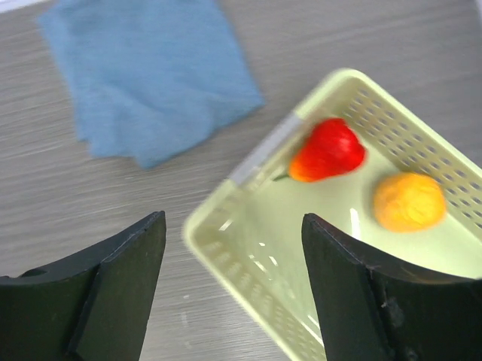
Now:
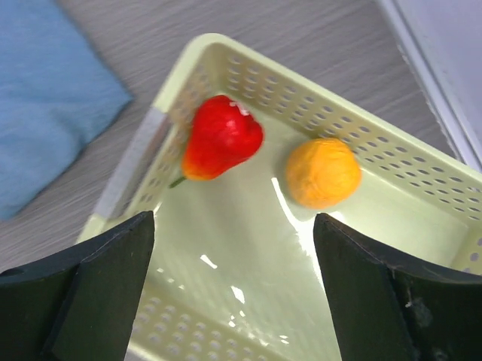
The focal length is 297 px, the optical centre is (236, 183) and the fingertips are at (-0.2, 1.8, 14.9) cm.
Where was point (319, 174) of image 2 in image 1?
[408, 200]
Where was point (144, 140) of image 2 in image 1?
[281, 136]
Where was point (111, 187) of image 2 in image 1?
[248, 163]
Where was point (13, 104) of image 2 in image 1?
[179, 87]
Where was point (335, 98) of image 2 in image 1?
[441, 141]
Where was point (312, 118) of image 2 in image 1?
[413, 154]
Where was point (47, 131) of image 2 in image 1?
[196, 112]
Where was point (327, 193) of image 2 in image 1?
[410, 219]
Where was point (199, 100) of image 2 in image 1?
[322, 118]
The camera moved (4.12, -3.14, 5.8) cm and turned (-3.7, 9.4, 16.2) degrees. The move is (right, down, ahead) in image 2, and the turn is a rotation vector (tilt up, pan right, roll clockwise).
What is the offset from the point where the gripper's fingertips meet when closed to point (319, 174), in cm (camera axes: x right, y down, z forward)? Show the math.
Same point in image 1: (408, 200)
Lens distortion: small
With the camera's turn undone = (408, 200) rotated by (3.7, -9.4, -16.2) degrees = (345, 142)
Parallax in y = 142 - 174 = -32 px
Pixels from centre = 142 - 183 = -41 px
Depth = (focal length · move down - pixels from centre · move ahead) / parallax = (297 · (-3.14) - (-41) · 5.8) / (-32) = (-932.58 - (-237.8)) / (-32) = -694.78 / (-32) = 21.7 cm
Right of the camera = (x - centre x) · depth / focal length = (319 - 236) · 21.7 / 297 = 6.1 cm
Down from the camera = (y - centre y) · depth / focal length = (174 - 183) · 21.7 / 297 = -0.7 cm
From the fingertips = (right, down, depth) - fingertips = (6.1, -0.7, 21.7) - (-0.2, 1.8, 14.9) = (6.3, -2.5, 6.8) cm
Between the fingers? no
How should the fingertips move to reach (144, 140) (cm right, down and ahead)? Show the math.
Same point in image 1: (281, 136)
Lens distortion: small
With the camera's turn undone = (281, 136) rotated by (3.7, -9.4, -16.2) degrees = (215, 113)
Parallax in x = 215 - 144 = 71 px
Pixels from centre = 215 - 236 = -21 px
Depth = (focal length · move right - pixels from centre · move ahead) / parallax = (297 · 4.12 - (-21) · 5.8) / 71 = (1223.64 - (-121.8)) / 71 = 1345.44 / 71 = 18.9 cm
Right of the camera = (x - centre x) · depth / focal length = (144 - 236) · 18.9 / 297 = -5.9 cm
Down from the camera = (y - centre y) · depth / focal length = (140 - 183) · 18.9 / 297 = -2.7 cm
From the fingertips = (right, down, depth) - fingertips = (-5.9, -2.7, 18.9) - (-0.2, 1.8, 14.9) = (-5.7, -4.5, 4.0) cm
Between the fingers? no
